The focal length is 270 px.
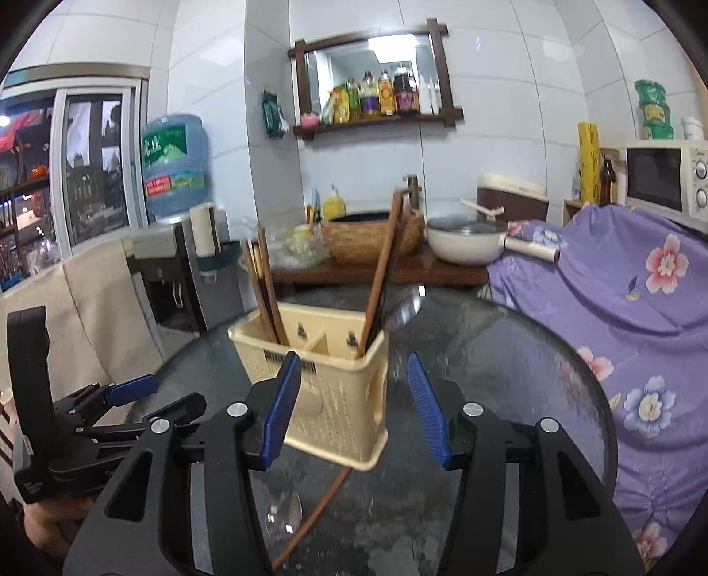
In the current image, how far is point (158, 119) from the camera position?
660 millimetres

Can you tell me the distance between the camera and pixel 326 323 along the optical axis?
27.3 cm

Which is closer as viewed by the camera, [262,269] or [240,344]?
[240,344]

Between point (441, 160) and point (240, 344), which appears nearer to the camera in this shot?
point (240, 344)

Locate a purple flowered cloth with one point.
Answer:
[620, 310]

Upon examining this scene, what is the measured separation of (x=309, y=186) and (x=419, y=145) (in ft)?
1.844

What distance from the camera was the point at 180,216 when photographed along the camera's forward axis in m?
0.822

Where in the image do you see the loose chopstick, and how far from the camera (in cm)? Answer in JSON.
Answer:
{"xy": [316, 514], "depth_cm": 19.5}

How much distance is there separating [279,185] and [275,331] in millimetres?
960

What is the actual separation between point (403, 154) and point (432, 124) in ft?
0.644

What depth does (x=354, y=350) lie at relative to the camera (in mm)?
267

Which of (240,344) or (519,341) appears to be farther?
(519,341)

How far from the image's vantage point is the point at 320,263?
3.243ft

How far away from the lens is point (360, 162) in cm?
117.0

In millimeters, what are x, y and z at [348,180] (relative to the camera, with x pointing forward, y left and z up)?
(1217, 25, 497)

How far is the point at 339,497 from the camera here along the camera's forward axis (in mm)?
216

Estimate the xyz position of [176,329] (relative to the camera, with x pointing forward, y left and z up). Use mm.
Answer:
(925, 712, -173)

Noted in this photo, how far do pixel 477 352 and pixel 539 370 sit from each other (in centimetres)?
11.6

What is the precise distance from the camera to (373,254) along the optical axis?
2.895ft
